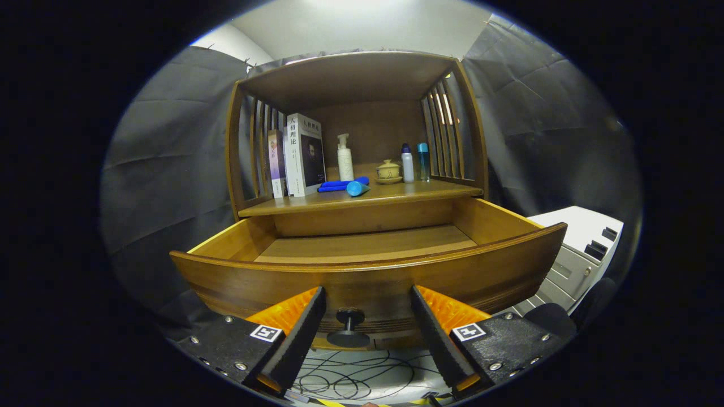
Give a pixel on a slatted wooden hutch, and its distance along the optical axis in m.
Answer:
(350, 79), 0.384 m

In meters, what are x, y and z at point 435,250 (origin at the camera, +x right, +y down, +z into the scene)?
(0.134, 0.089, 0.337)

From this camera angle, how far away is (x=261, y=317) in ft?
0.274

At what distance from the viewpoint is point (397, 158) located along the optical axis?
0.645 m

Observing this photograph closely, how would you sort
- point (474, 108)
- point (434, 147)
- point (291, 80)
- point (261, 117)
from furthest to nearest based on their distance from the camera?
1. point (434, 147)
2. point (261, 117)
3. point (291, 80)
4. point (474, 108)

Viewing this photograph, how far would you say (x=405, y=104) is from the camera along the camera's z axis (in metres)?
0.586

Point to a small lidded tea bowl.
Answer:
[388, 170]

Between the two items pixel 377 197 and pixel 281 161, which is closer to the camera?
pixel 377 197

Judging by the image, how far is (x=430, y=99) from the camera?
0.479 m

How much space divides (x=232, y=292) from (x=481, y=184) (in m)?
0.460

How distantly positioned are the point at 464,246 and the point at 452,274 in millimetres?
235

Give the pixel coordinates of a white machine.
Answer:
[582,248]

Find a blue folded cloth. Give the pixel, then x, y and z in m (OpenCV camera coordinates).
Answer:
[339,185], at (-0.078, -0.084, 0.518)

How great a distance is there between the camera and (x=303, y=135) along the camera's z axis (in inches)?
17.80

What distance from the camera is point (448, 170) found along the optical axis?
0.499 meters

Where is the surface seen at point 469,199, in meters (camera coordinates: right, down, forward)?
(0.217, -0.028, 0.350)

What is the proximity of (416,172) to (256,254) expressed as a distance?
554 millimetres

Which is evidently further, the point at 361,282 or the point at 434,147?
the point at 434,147

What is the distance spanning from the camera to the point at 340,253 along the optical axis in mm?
366

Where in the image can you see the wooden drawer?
[367,277]

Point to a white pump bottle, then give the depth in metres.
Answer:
(345, 158), 0.540 metres

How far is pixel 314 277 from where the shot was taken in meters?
0.138

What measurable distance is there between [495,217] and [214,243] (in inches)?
18.60
